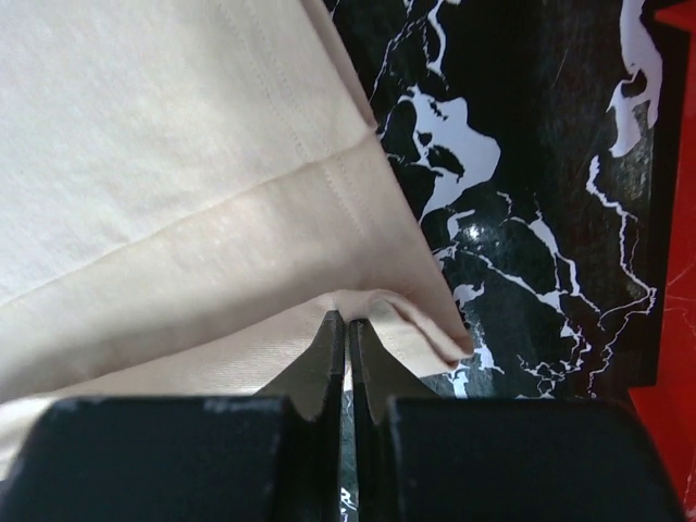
When you look at this photo, can you tell me which of the two, the spot at (204, 353) or the hem at (273, 218), is positioned farther away from the camera that took it? Tell me briefly.

Probably the spot at (204, 353).

Which is farther away in this picture, the spot at (597, 206) or the spot at (587, 298)? Answer in a sentence.

I think the spot at (587, 298).

The spot at (150, 260) further away than the spot at (59, 104)? Yes or no?

yes

Check whether the distance from the camera to the spot at (313, 34) exceeds 6.4cm. Yes or no?

yes

